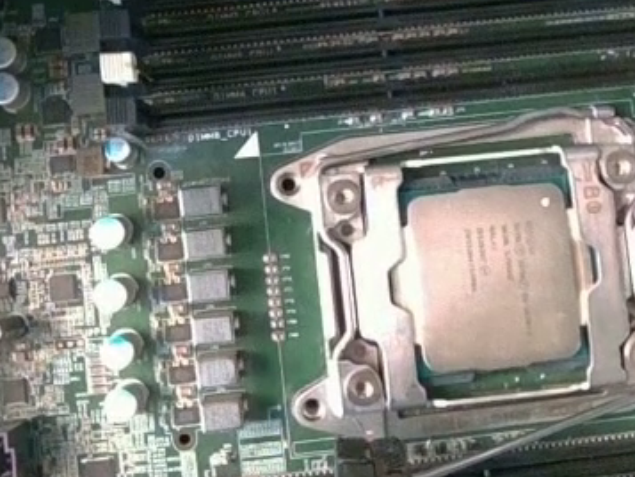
Operator: Measure how far the motherboard at [20, 193] and the cpu cover at [626, 282] are from each other. Use mm. Format: JSON
Robot: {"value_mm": 152}
Operator: Work out how far the point at [458, 207] is from the camera's viewpoint. Use mm. Format: JSON
Robot: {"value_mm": 170}
Operator: How far does the point at [258, 447] lie from the point of view of this shot (mm)? Format: JSON
Robot: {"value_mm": 178}
Operator: Looking at this photo, what's the depth of the cpu cover at [626, 282] (mm)? Format: JSON
Robot: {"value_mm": 173}
Operator: What's the depth to the motherboard at [20, 193] (mm)? Format: JSON
Robot: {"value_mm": 177}
Operator: Less than 300 mm between the lens and the point at [153, 369]? Format: JSON
Robot: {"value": true}
Operator: Check: the point at [367, 266] nearer than 400 mm to camera? Format: JSON
Robot: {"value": true}
